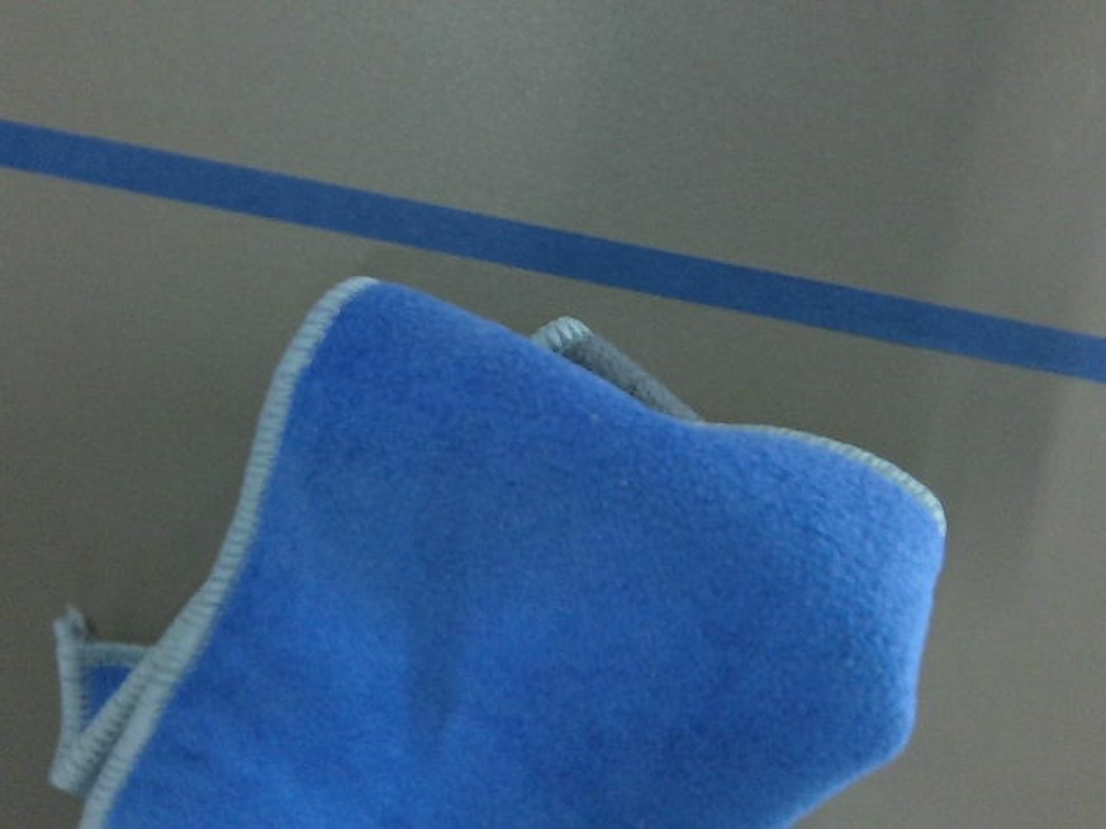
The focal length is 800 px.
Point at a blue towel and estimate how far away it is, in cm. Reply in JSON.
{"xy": [508, 594], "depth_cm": 15.0}
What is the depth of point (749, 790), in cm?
14.4
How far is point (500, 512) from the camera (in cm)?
14.9
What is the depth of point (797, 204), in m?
0.182
